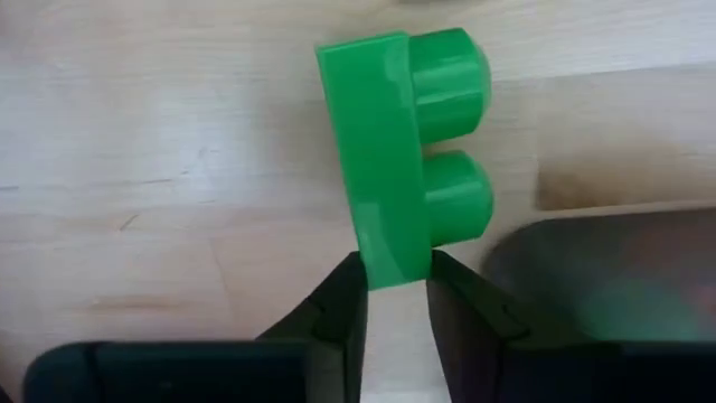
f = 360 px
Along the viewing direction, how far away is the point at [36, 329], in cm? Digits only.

15.9

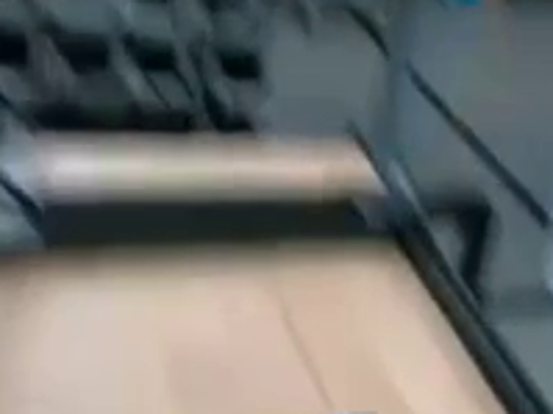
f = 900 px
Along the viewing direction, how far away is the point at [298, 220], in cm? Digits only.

75.8

